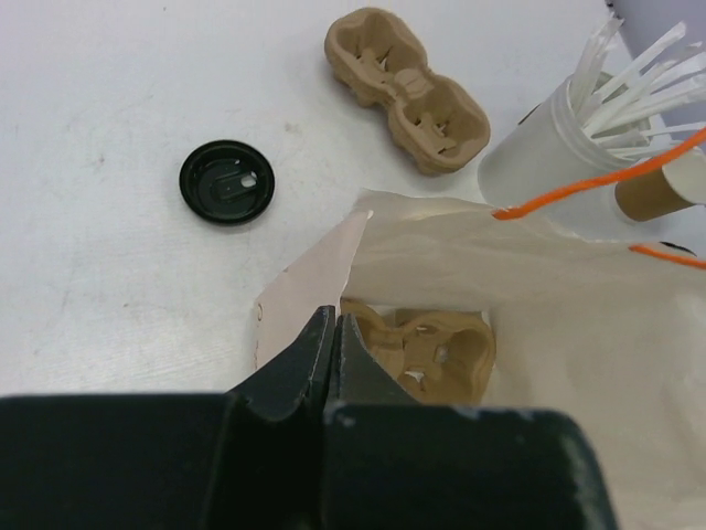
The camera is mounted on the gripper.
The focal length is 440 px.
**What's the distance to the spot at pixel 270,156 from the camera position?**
The distance from the camera to the spot at pixel 270,156 is 46.8 centimetres.

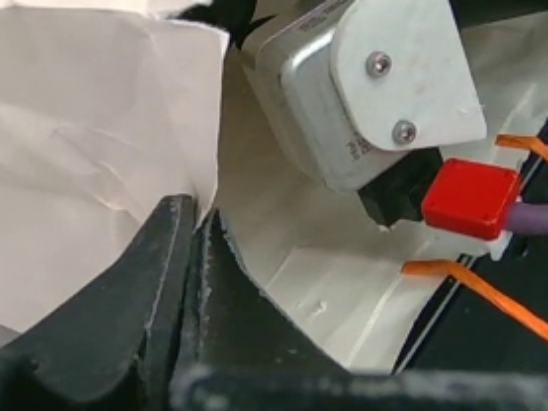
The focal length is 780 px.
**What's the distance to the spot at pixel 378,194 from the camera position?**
The distance from the camera to the spot at pixel 378,194 is 19.2 centimetres.

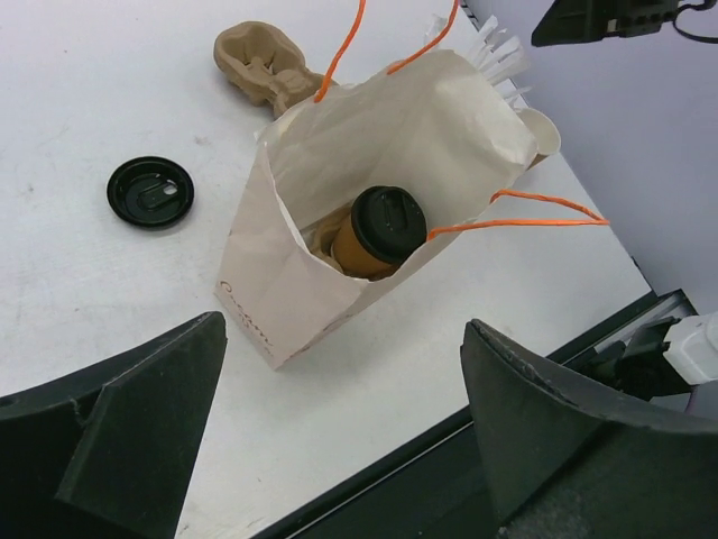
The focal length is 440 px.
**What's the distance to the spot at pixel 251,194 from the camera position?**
The distance from the camera to the spot at pixel 251,194 is 30.8 centimetres.

